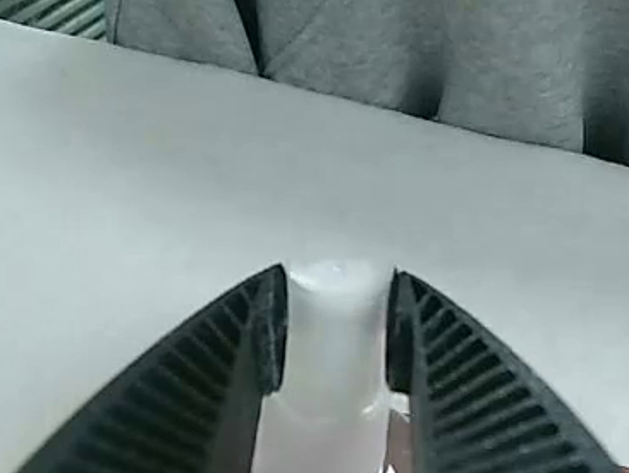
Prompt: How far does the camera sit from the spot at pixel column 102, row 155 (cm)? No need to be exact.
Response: 42 centimetres

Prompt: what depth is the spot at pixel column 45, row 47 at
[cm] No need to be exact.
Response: 49 centimetres

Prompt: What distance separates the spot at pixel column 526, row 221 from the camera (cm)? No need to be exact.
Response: 39 centimetres

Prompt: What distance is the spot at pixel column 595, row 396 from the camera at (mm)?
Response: 320 millimetres

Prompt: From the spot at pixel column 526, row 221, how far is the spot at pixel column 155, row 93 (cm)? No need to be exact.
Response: 22 centimetres

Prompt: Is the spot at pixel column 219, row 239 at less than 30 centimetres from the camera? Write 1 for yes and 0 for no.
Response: 0

